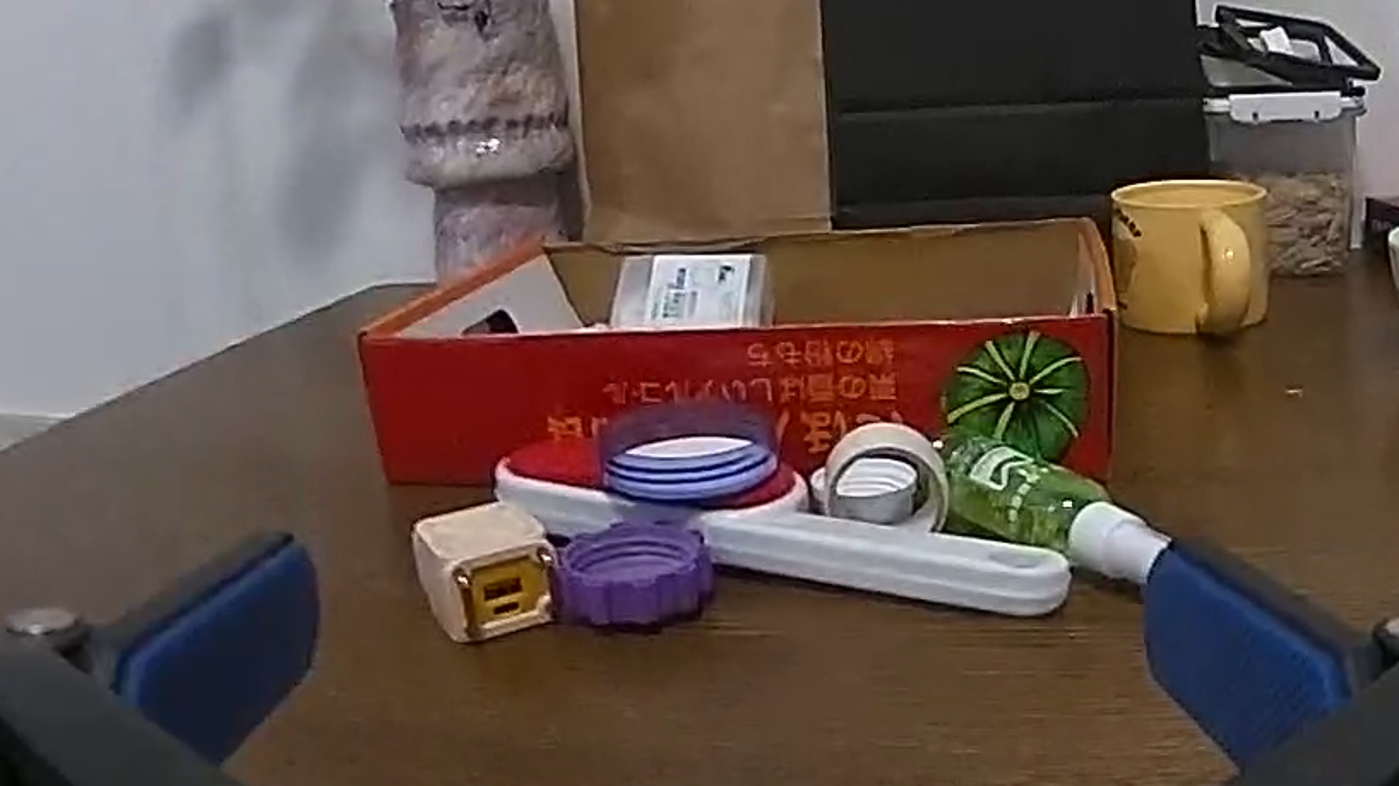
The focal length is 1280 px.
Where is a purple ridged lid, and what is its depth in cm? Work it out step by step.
Position in the image: (624, 576)
Edge pixels: (555, 573), (711, 573)
Apparent size = 711 − 555 = 156 px
Physical size ≈ 5.2 cm
Depth = focal length × physical size ÷ apparent size = 1280 × 5.2 ÷ 156 = 42.7 cm
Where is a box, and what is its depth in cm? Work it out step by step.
Position in the image: (822, 358)
Edge pixels: (360, 358), (1112, 347)
Apparent size = √((1112 − 360)² + (358 − 347)²) = 752 px
Physical size ≈ 32.7 cm
Depth = focal length × physical size ÷ apparent size = 1280 × 32.7 ÷ 752 = 55.7 cm
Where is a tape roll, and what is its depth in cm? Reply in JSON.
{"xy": [881, 435], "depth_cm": 46.1}
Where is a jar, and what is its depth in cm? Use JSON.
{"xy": [1290, 142], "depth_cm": 80.2}
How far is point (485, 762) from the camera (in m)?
0.338
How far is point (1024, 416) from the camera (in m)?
0.503
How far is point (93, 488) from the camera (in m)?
0.589
